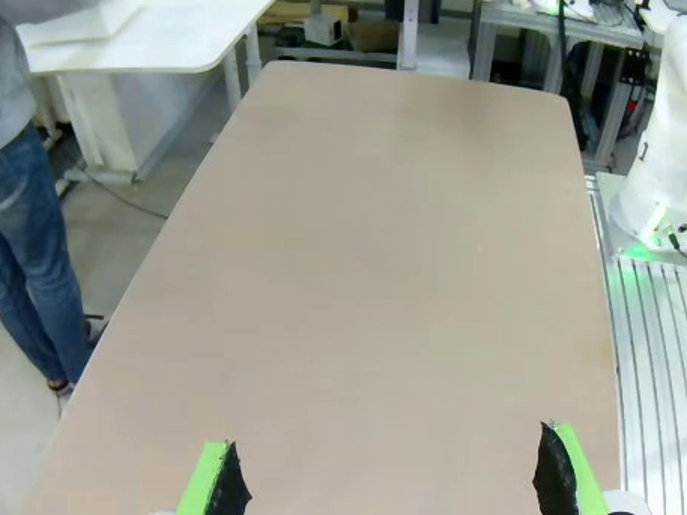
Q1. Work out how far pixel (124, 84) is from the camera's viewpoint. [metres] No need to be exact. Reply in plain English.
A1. In this image, the depth of pixel (124, 84) is roughly 2.03 metres.

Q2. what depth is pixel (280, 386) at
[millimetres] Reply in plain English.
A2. The estimated depth of pixel (280, 386) from the camera is 563 millimetres.

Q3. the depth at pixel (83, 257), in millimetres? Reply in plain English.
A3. Pixel (83, 257) lies at roughly 1955 millimetres from the camera.

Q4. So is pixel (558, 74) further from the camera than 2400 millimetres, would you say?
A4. No

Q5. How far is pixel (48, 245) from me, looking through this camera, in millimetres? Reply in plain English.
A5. Pixel (48, 245) is at a depth of 1128 millimetres.

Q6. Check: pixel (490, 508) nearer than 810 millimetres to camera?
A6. Yes

